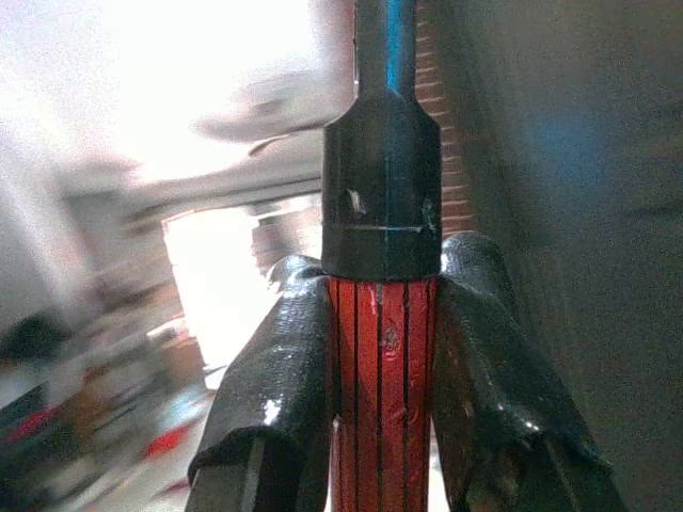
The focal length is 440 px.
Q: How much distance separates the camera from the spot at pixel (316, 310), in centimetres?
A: That's 8 cm.
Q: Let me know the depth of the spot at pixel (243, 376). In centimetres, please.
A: 6 cm.
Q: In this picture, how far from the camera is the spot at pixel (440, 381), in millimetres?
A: About 76 mm from the camera.
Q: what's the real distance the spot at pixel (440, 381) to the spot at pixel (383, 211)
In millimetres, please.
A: Estimated: 31 mm.
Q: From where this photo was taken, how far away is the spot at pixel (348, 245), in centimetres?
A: Its depth is about 8 cm.
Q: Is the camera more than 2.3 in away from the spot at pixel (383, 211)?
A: Yes.
